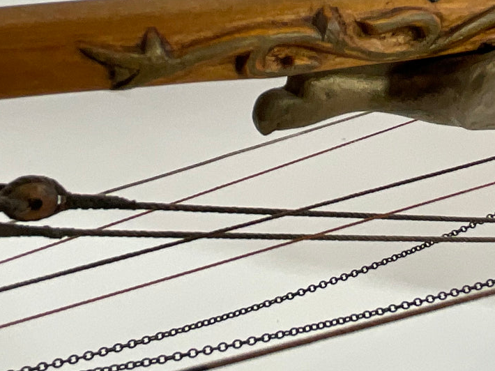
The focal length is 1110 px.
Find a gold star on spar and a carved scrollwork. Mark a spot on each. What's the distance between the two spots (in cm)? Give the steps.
Gold star on spar: at (135, 61), depth ≈ 17.1 cm
Carved scrollwork: at (345, 42), depth ≈ 18.3 cm
Gap across the image ≈ 3.3 cm
Depth gap = 18.3 - 17.1 = 1.2 cm
Straight-line distance = √(gap across the image² + depth gap²) = √(3.3² + 1.2²) = 3.5 cm
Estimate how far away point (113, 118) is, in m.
0.29
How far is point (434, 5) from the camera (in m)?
0.19
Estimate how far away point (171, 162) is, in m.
0.30
